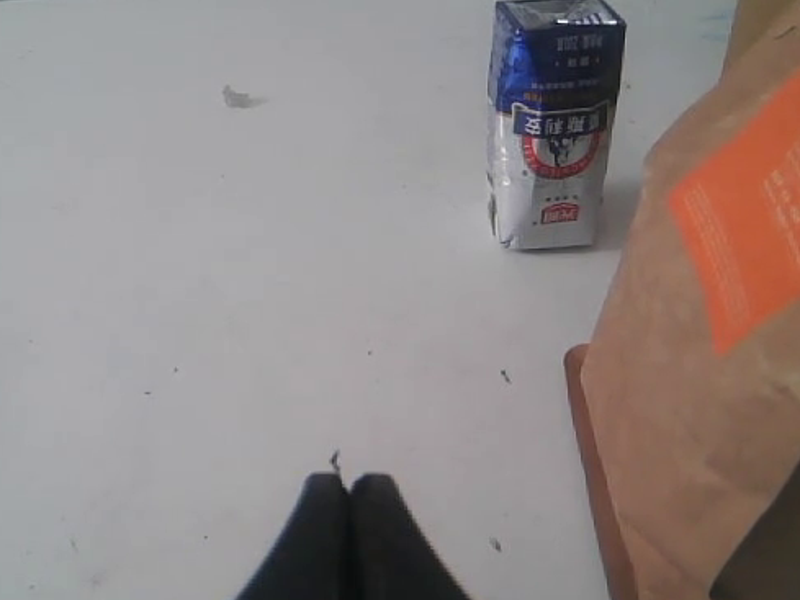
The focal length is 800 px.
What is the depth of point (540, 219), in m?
0.352
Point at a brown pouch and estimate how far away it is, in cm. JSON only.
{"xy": [751, 337], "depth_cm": 17.4}
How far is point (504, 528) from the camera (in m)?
0.258
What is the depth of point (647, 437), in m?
0.228
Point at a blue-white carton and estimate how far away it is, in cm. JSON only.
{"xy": [555, 125], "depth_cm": 32.0}
